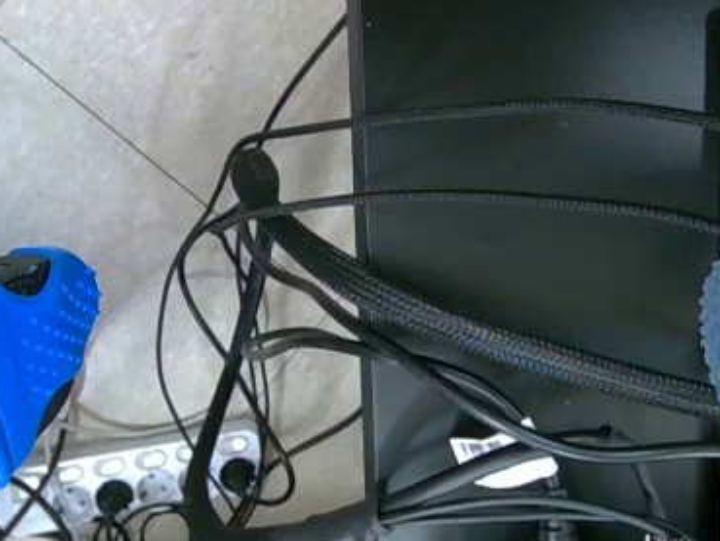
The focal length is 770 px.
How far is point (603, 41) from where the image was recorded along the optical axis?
0.32 meters

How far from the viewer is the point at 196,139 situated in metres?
0.81

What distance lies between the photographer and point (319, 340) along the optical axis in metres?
0.35

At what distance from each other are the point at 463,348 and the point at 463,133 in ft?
0.29

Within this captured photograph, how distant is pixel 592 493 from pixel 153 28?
0.64 metres

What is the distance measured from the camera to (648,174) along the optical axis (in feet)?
1.08

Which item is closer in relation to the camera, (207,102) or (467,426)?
(467,426)

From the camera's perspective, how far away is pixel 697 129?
32.9 cm

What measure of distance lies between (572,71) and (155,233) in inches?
23.04

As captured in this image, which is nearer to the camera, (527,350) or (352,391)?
(527,350)

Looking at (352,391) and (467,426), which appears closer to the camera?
(467,426)

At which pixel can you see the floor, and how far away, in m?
(61, 16), 0.766 m

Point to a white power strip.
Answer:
(151,477)

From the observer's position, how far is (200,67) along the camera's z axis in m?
0.79

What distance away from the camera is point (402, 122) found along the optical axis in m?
0.30

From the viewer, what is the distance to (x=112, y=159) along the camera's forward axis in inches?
31.35

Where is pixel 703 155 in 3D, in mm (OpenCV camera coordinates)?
(148, -50, 332)

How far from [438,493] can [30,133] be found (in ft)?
2.10

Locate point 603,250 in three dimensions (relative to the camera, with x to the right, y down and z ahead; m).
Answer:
(0.105, -0.009, 0.333)

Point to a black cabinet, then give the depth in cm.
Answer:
[549, 16], 31.3 cm
